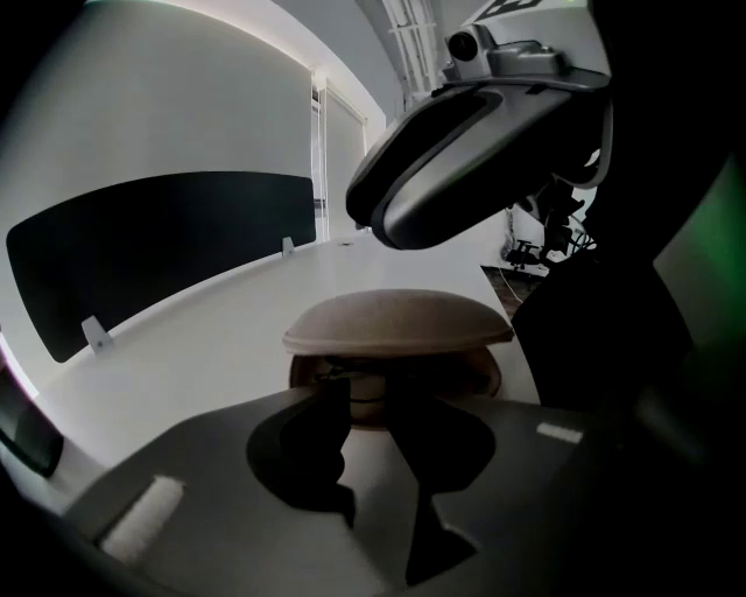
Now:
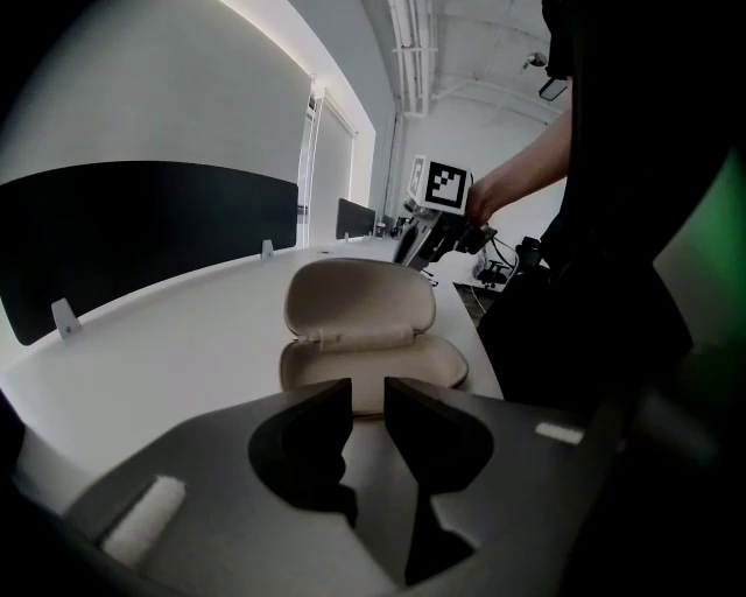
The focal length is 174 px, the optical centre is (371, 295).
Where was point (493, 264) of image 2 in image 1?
[522, 243]
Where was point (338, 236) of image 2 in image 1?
[358, 226]
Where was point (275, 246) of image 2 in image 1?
[295, 243]
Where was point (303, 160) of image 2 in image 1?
[315, 153]
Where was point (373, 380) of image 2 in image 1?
hidden
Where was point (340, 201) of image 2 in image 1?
hidden
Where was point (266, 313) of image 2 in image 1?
[288, 312]
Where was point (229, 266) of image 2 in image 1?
[251, 267]
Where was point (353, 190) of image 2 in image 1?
hidden
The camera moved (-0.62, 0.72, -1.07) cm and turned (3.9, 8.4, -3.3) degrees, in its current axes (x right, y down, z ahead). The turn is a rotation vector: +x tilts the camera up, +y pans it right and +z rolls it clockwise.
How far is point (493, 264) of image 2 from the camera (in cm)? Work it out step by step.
In image 1: (522, 243)
Lens distortion: too large to triangulate
Depth by eye ≈ 248.4 cm
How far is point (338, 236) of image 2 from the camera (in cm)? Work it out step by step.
In image 1: (358, 226)
Lens distortion: small
Corrected for the turn = (358, 226) rotated by (-3.9, -8.4, 3.3) degrees = (336, 237)
Disparity in x = 336 − 338 = -2 px, too small to triangulate
Depth by eye ≈ 98.6 cm
